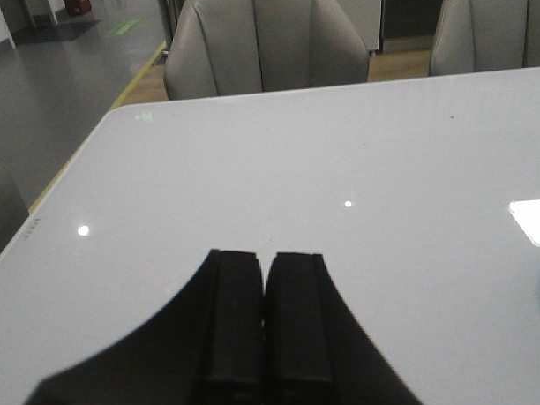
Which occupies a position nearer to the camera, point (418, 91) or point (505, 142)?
point (505, 142)

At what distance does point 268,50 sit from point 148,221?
2.263ft

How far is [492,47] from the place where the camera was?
3.160ft

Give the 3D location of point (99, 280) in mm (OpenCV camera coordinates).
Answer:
(-182, 83, 467)

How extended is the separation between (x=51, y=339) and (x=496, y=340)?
390 millimetres

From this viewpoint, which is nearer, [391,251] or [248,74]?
[391,251]

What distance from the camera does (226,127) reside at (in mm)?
758

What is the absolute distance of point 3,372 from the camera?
38.1 centimetres

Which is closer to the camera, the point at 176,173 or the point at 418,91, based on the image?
the point at 176,173

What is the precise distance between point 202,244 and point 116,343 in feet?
1.403

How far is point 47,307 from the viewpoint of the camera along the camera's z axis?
0.441 meters

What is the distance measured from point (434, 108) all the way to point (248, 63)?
52.3 centimetres

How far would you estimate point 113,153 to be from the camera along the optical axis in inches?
27.93

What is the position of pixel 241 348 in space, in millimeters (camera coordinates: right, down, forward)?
(-5, 26, 79)

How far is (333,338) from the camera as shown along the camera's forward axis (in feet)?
0.269

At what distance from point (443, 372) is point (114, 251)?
1.182ft

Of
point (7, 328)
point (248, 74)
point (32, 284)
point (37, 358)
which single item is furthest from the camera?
point (248, 74)

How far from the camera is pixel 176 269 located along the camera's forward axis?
1.536 feet

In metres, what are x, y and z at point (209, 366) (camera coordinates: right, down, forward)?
(-0.010, 0.027, 0.074)

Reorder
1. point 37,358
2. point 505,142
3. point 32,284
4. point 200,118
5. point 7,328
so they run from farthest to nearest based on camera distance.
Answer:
point 200,118, point 505,142, point 32,284, point 7,328, point 37,358

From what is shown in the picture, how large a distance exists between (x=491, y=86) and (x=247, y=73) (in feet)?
1.850

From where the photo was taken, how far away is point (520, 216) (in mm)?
486

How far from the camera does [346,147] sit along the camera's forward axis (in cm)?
65.6
